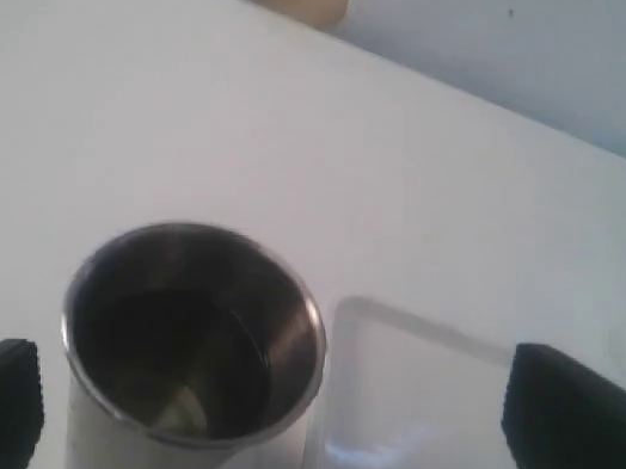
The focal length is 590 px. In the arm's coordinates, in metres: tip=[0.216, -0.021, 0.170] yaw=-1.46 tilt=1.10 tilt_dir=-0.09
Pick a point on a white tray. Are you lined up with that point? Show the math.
White tray: at (411, 434)
Where the gripper would land if lowered vertically: below the picture
Error right in the picture ~ 0.158 m
Error up in the picture ~ 0.070 m
Picture right, in the arm's axes = (cos(yaw), sin(yaw)) = (cos(-1.46), sin(-1.46)) = (0.111, -0.994)
Picture up, in the arm's axes = (-sin(yaw), cos(yaw)) = (0.994, 0.111)
Move = error right * picture right + error up * picture up = 0.158 * (0.111, -0.994) + 0.070 * (0.994, 0.111) = (0.087, -0.149) m
New position = tip + move = (0.216, -0.021) + (0.087, -0.149) = (0.303, -0.170) m
Length of the move = sqrt(0.087**2 + (-0.149)**2) = 0.173 m
Lined up (within 0.02 m)? 0.173 >= 0.02, so no
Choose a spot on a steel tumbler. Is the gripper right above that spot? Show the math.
Steel tumbler: at (191, 362)
Where the gripper would land if lowered vertically: below the picture
Error right in the picture ~ 0.016 m
Error up in the picture ~ 0.068 m
Picture right, in the arm's axes = (cos(yaw), sin(yaw)) = (cos(-1.46), sin(-1.46)) = (0.111, -0.994)
Picture up, in the arm's axes = (-sin(yaw), cos(yaw)) = (0.994, 0.111)
Move = error right * picture right + error up * picture up = 0.016 * (0.111, -0.994) + 0.068 * (0.994, 0.111) = (0.069, -0.008) m
New position = tip + move = (0.216, -0.021) + (0.069, -0.008) = (0.285, -0.029) m
Length of the move = sqrt(0.069**2 + (-0.008)**2) = 0.069 m
Lined up (within 0.02 m)? 0.069 >= 0.02, so no
